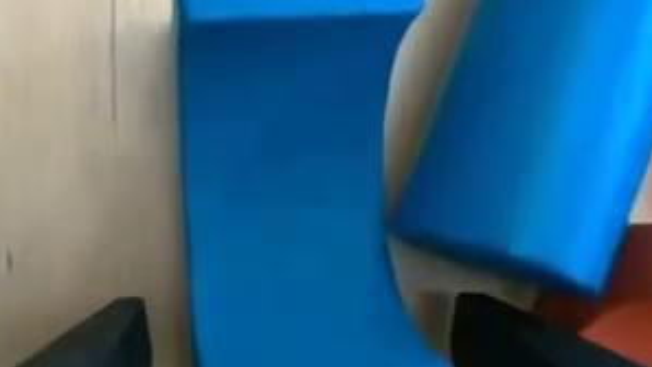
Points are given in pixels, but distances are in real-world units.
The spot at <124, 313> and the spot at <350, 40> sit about 1.8 inches from each other.
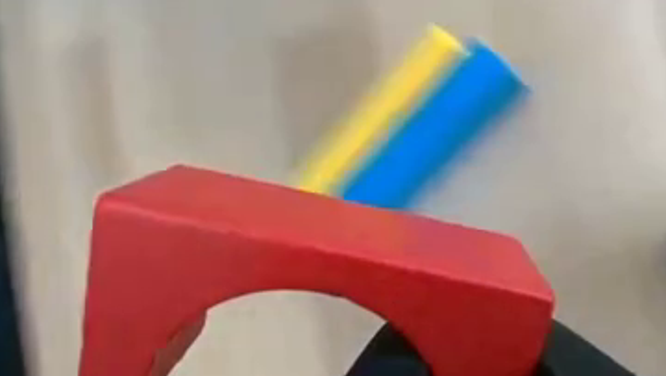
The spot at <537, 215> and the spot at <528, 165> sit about 0.7 inches from each other.
